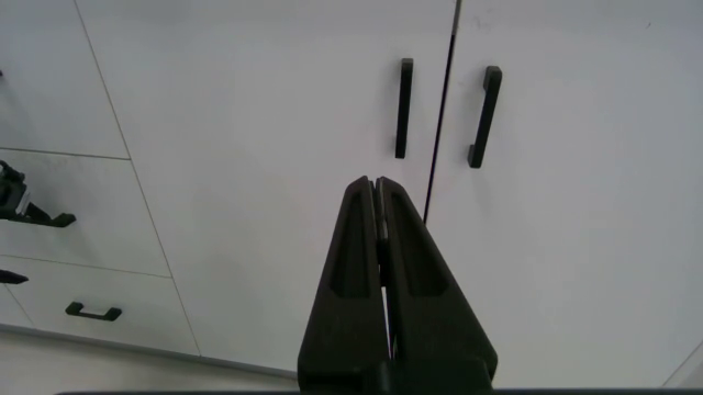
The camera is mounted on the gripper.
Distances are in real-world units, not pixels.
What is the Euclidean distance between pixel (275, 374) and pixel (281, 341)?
Approximately 0.127 m.
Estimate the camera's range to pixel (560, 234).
Approximately 0.481 m.
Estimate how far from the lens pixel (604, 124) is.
Approximately 0.394 m.
